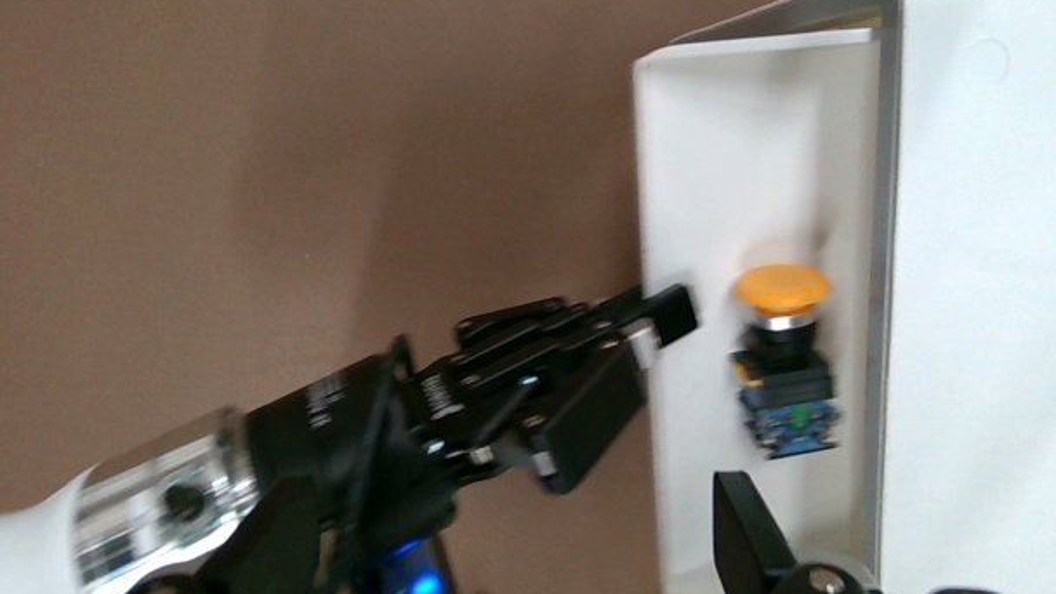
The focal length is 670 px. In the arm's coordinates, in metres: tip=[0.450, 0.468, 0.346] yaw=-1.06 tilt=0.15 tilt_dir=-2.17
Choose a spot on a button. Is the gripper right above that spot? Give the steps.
Button: pixel (782, 344)
Going straight down, the gripper lands at: (508, 205)
Offset right in the picture ≈ 0.116 m
Offset up in the picture ≈ -0.018 m
Picture right, in the arm's axes = (cos(yaw), sin(yaw)) = (cos(-1.06), sin(-1.06)) = (0.489, -0.872)
Picture up, in the arm's axes = (-sin(yaw), cos(yaw)) = (0.872, 0.489)
Move = offset right · picture right + offset up · picture up = 0.116 · (0.489, -0.872) + (-0.018) · (0.872, 0.489) = (0.041, -0.110) m
New position = tip + move = (0.450, 0.468) + (0.041, -0.110) = (0.491, 0.358) m
Length of the move = √(0.041² + (-0.110)²) = 0.117 m
Lined up (within 0.02 m)? 0.117 ≥ 0.02, so no
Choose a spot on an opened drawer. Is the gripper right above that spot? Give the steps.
Opened drawer: pixel (765, 134)
Going straight down, the gripper lands at: (508, 205)
Offset right in the picture ≈ 0.106 m
Offset up in the picture ≈ 0.071 m
Picture right, in the arm's axes = (cos(yaw), sin(yaw)) = (cos(-1.06), sin(-1.06)) = (0.489, -0.872)
Picture up, in the arm's axes = (-sin(yaw), cos(yaw)) = (0.872, 0.489)
Move = offset right · picture right + offset up · picture up = 0.106 · (0.489, -0.872) + 0.071 · (0.872, 0.489) = (0.114, -0.058) m
New position = tip + move = (0.450, 0.468) + (0.114, -0.058) = (0.564, 0.410) m
Length of the move = √(0.114² + (-0.058)²) = 0.128 m
Lined up (within 0.02 m)? 0.128 ≥ 0.02, so no
